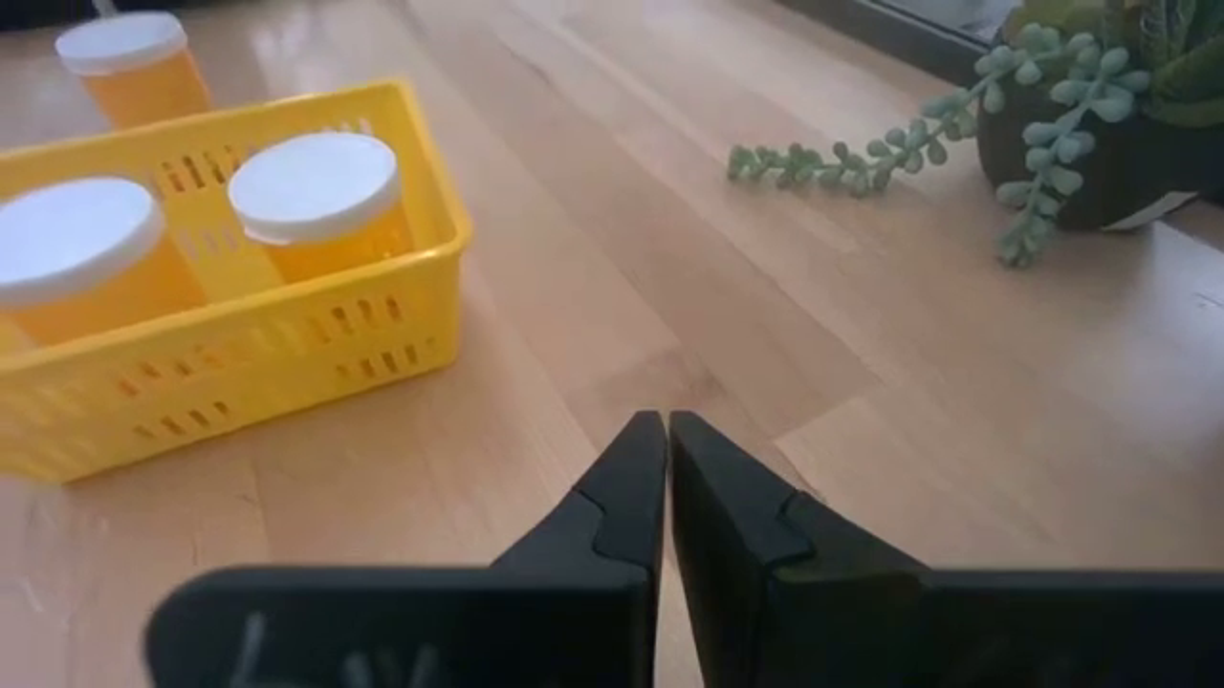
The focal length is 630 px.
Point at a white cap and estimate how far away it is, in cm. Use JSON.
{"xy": [316, 184], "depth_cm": 17.2}
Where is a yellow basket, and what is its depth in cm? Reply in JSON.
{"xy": [117, 394], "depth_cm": 16.4}
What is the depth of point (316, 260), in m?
0.170
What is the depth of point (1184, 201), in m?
0.229
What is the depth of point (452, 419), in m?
0.201
